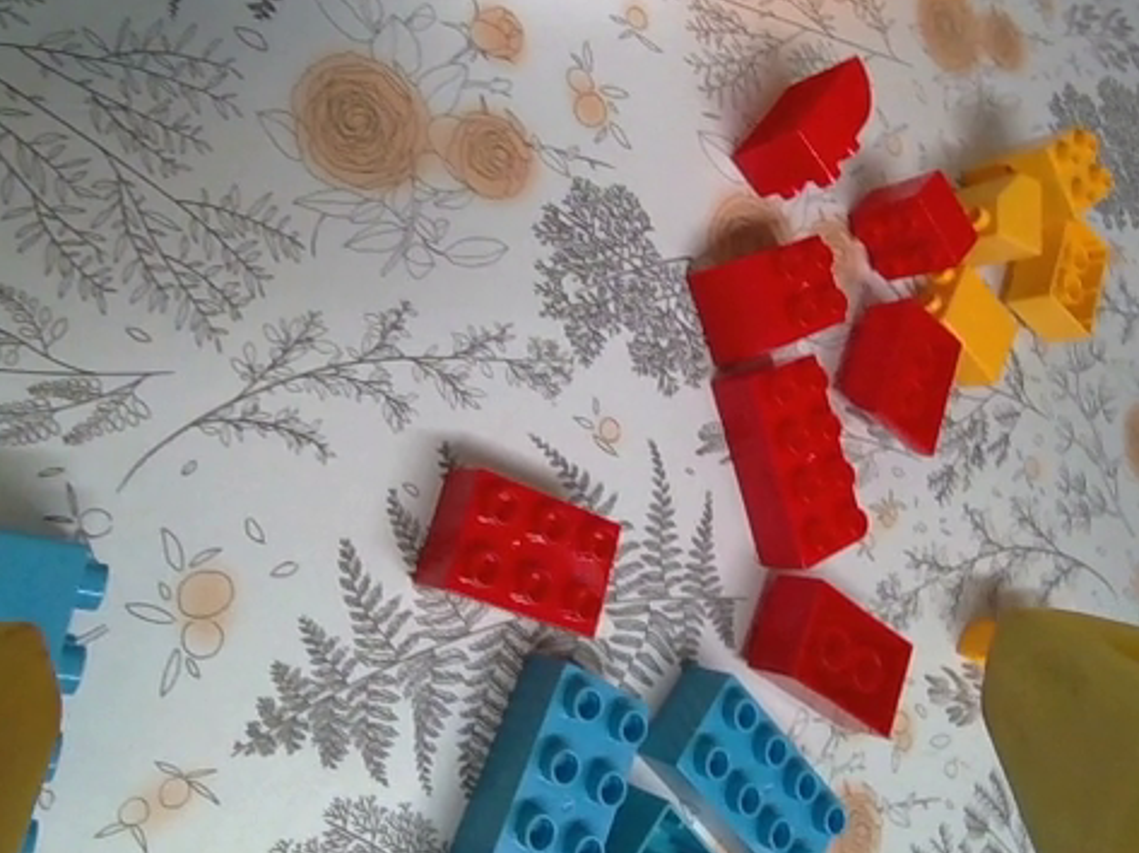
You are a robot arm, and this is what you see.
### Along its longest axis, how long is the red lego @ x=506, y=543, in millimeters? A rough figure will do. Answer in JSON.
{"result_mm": 50}

